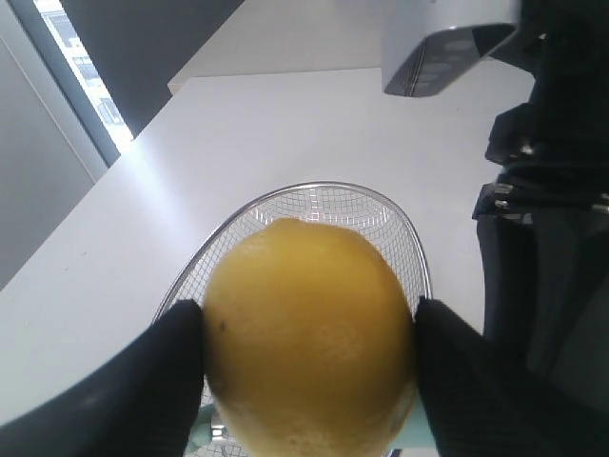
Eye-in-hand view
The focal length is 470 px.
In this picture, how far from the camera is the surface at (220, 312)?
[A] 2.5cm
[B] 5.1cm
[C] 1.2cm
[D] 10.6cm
D
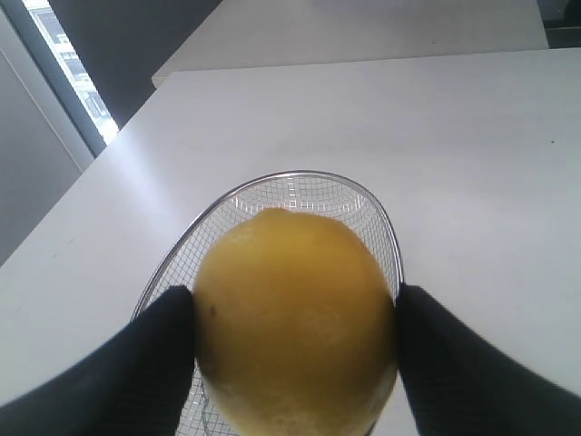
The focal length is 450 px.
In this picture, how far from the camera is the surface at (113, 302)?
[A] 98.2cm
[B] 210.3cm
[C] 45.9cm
C
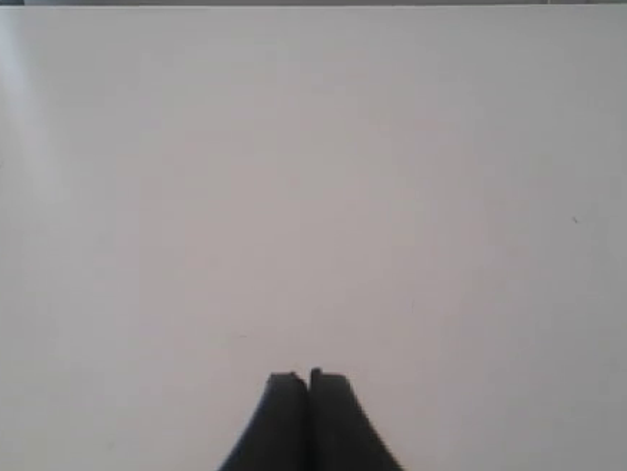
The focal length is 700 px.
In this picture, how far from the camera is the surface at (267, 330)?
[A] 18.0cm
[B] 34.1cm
B
